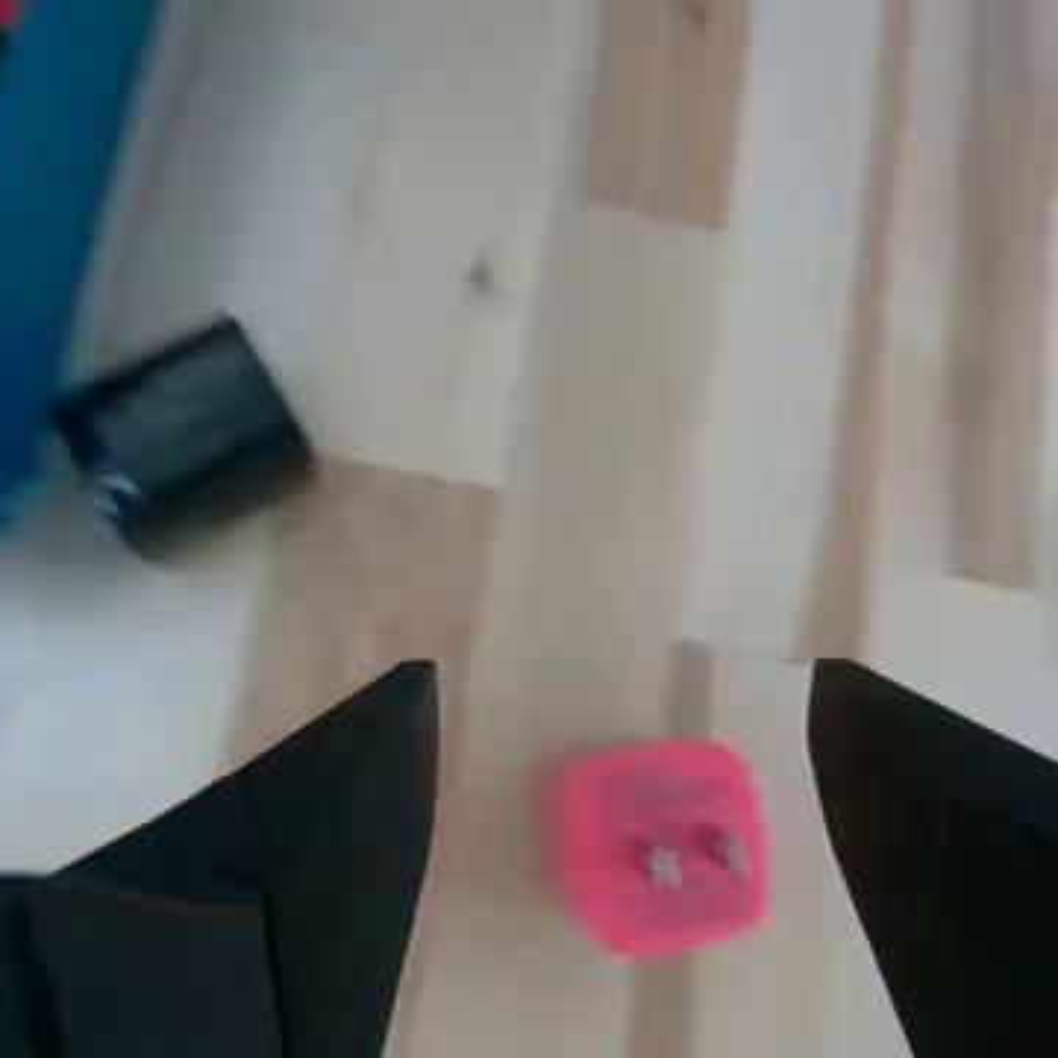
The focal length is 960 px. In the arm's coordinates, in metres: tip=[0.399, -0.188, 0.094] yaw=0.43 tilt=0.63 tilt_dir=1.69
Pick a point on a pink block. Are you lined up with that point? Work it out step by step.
Pink block: pixel (650, 847)
Where the gripper would land if lowered vertically: (498, 735)
Offset right in the picture ≈ 0.020 m
Offset up in the picture ≈ -0.020 m
Picture right, in the arm's axes = (cos(yaw), sin(yaw)) = (cos(0.43), sin(0.43)) = (0.909, 0.417)
Picture up, in the arm's axes = (-sin(yaw), cos(yaw)) = (-0.417, 0.909)
Move = offset right × picture right + offset up × picture up = 0.020 × (0.909, 0.417) + (-0.020) × (-0.417, 0.909) = (0.027, -0.010) m
Goal = tip + move = (0.399, -0.188) + (0.027, -0.010) = (0.426, -0.198) m
Distance to move = √(0.027² + (-0.010)²) = 0.029 m
Lined up (within 0.02 m)? 0.029 ≥ 0.02, so no
